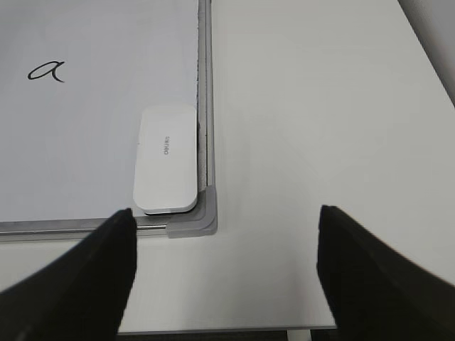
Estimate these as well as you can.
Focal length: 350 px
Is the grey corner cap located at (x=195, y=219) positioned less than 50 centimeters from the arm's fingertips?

Yes.

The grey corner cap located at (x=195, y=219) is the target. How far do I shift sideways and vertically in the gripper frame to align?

2.7 centimeters left, 12.6 centimeters down.

